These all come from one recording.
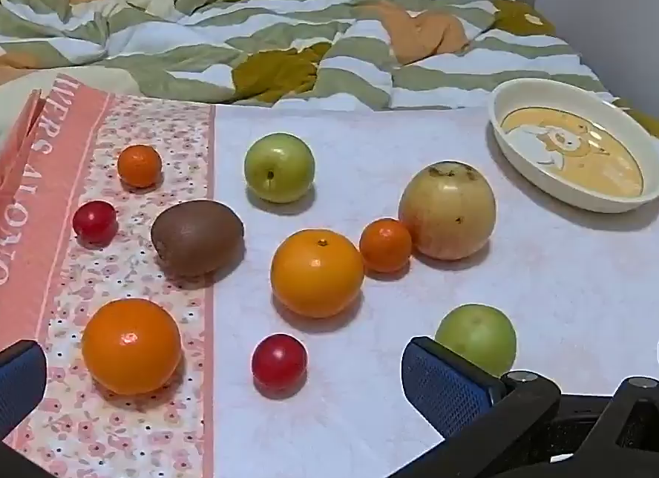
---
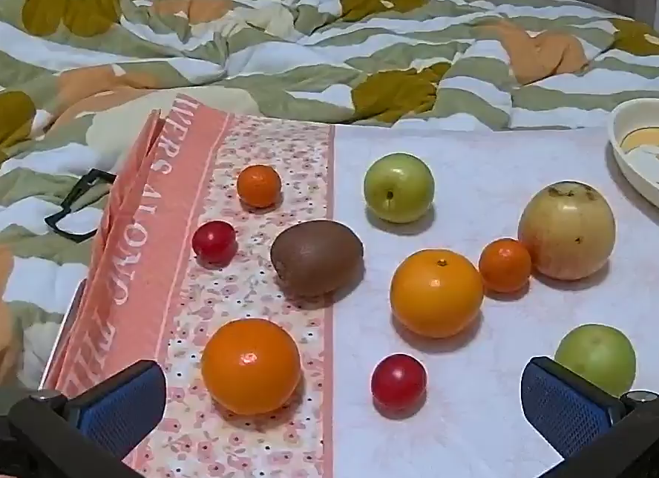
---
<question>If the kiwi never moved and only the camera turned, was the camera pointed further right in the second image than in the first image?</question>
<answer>no</answer>
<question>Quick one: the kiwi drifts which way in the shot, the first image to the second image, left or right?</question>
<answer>right</answer>
